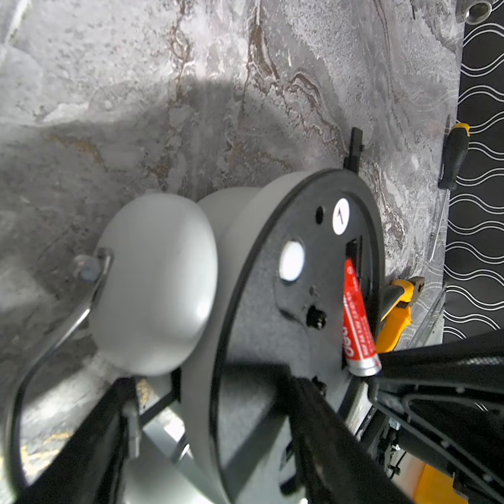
Prompt: Is the battery located on the left relative to the gripper in this image?
Response: nope

